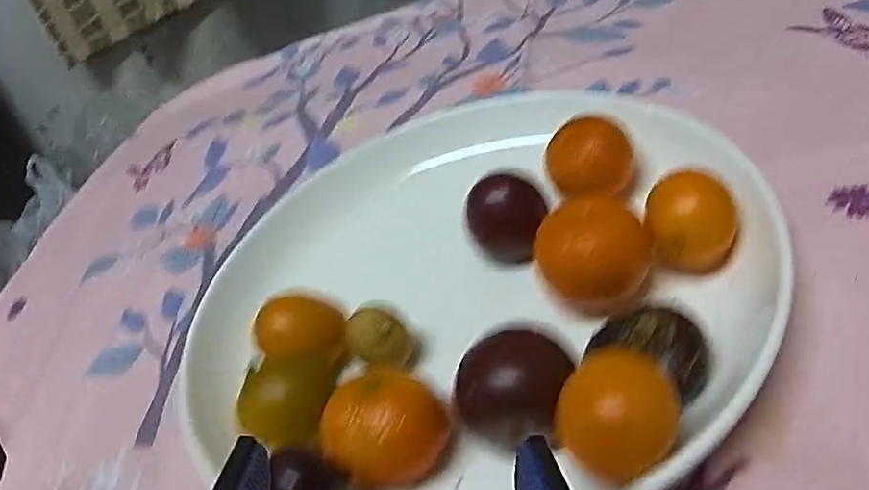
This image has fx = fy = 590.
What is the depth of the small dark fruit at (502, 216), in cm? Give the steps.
True size ≈ 3.6 cm
Endpoints: (489, 255), (517, 176)
Apparent size = √((517 − 489)² + (255 − 176)²) = 84 px
Distance = focal length × true size ÷ apparent size = 590 × 3.6 ÷ 84 = 25.3 cm
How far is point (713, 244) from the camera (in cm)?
19.5
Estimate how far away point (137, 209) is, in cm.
49.6
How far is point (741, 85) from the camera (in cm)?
28.9
